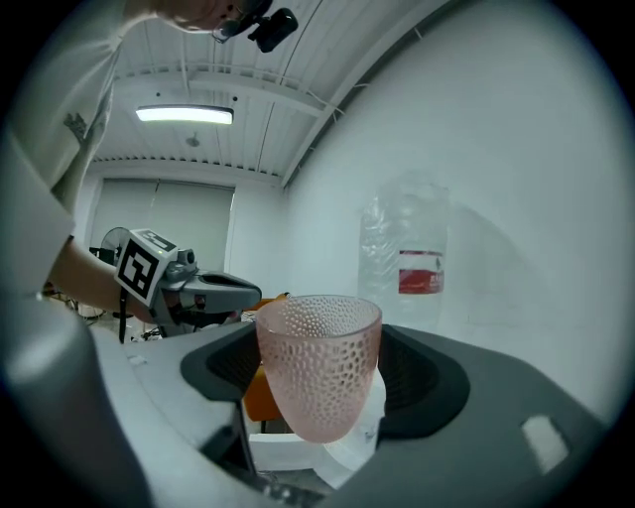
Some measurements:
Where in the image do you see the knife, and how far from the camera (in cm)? I don't see any knife in this image.
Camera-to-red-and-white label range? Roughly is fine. ~31 centimetres.
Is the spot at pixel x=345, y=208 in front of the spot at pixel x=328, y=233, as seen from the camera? Yes.
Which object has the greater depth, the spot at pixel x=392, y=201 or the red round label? I can't see the red round label here.
